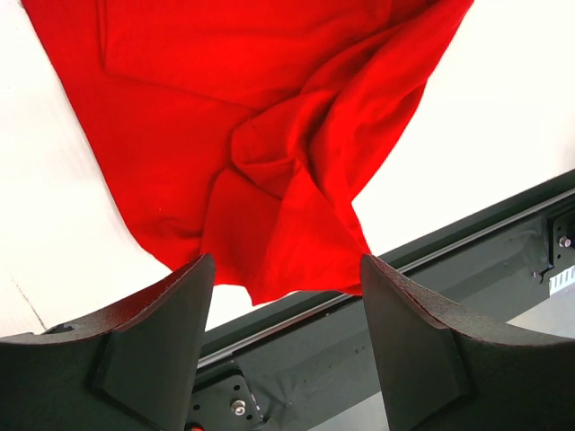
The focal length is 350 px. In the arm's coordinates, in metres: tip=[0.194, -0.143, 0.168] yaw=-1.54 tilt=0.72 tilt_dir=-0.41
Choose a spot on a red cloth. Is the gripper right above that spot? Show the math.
Red cloth: pixel (238, 120)
Spot straight below the gripper: (225, 202)
Gap right in the image: about 0.015 m
Gap up in the image: about 0.063 m
Image right, in the arm's axes = (cos(yaw), sin(yaw)) = (cos(-1.54), sin(-1.54)) = (0.031, -1.000)
Image up, in the arm's axes = (-sin(yaw), cos(yaw)) = (1.000, 0.031)
Move = gap right * image right + gap up * image up = 0.015 * (0.031, -1.000) + 0.063 * (1.000, 0.031) = (0.063, -0.013) m
New position = tip + move = (0.194, -0.143) + (0.063, -0.013) = (0.257, -0.156) m
Distance to move = sqrt(0.063^2 + (-0.013)^2) = 0.064 m
Lined up (within 0.02 m)? 0.064 >= 0.02, so no
